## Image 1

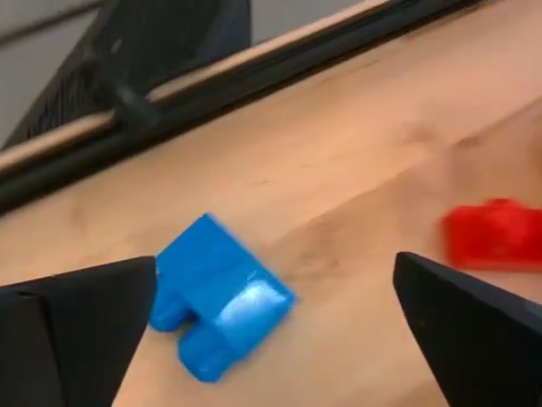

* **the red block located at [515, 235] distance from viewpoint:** 18.9 cm.
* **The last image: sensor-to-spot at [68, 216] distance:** 21.2 cm.
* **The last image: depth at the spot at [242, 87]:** 24.1 cm.
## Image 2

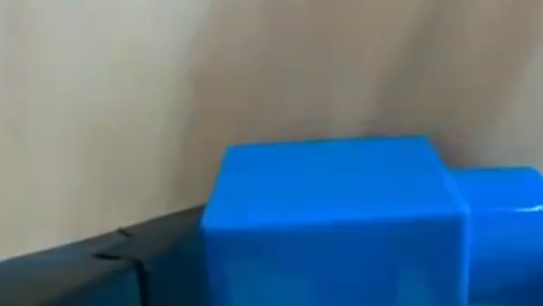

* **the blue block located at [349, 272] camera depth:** 7.2 cm.
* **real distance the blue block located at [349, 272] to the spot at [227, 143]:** 4.9 cm.
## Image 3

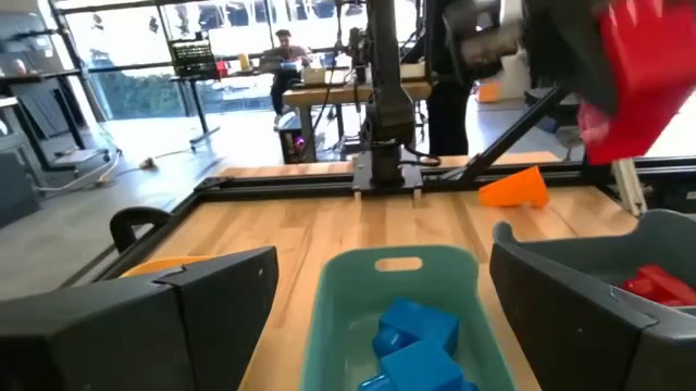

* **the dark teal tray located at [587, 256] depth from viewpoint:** 39.7 cm.
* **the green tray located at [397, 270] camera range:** 36.3 cm.
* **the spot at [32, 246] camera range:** 230.8 cm.
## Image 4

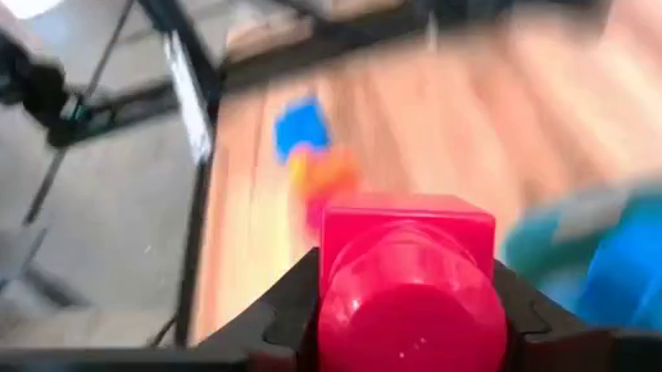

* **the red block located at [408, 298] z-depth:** 5.8 cm.
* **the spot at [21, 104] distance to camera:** 58.0 cm.
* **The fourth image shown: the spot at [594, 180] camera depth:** 35.4 cm.
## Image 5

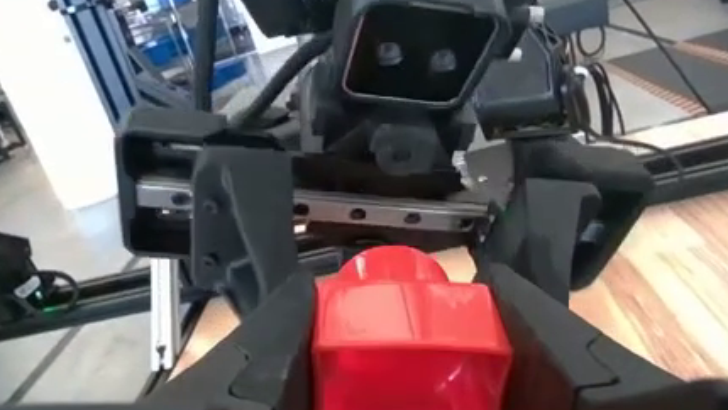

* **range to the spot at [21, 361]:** 222.5 cm.
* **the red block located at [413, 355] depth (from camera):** 8.0 cm.
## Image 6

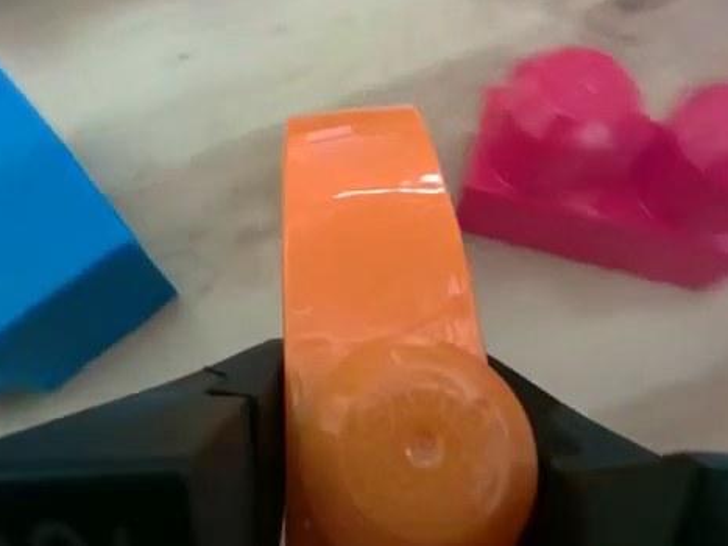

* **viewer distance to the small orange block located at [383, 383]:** 6.3 cm.
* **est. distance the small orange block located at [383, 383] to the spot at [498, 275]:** 7.1 cm.
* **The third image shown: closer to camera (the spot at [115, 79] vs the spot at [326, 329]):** The spot at [326, 329].
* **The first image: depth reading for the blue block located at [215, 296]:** 16.7 cm.
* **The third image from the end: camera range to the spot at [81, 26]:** 321.4 cm.
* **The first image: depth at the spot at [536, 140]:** 25.0 cm.
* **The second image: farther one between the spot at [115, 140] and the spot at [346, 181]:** The spot at [115, 140].
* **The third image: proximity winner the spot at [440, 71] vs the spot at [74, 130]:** The spot at [440, 71].
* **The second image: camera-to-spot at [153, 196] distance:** 11.9 cm.
